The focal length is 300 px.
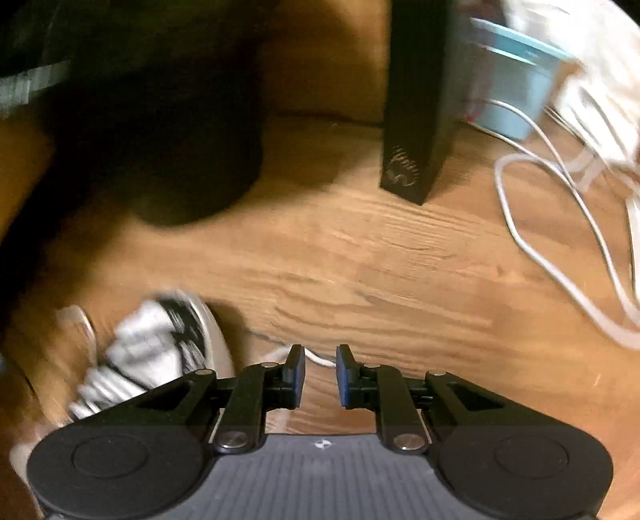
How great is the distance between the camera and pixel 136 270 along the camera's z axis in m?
0.277

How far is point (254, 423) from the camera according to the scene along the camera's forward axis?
61 mm

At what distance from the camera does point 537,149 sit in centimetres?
33.0

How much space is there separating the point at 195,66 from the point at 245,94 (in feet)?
0.235

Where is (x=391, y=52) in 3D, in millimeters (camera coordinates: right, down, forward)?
(52, -170, 166)

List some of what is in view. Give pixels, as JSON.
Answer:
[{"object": "limp white lace", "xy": [316, 358]}]

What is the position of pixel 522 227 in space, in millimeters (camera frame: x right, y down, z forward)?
(221, -62, 268)

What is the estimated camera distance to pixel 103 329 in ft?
0.808

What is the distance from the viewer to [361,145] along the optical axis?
34.1 cm

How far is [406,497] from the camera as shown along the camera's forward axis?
0.129ft

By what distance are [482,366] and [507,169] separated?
10.43 inches

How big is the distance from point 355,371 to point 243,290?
0.176 metres

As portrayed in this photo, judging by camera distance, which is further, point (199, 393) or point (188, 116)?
point (188, 116)

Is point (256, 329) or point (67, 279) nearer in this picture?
point (256, 329)

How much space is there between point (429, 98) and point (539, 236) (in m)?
0.198

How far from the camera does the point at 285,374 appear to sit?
3.86 inches

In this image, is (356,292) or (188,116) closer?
(188,116)

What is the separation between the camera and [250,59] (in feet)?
0.634
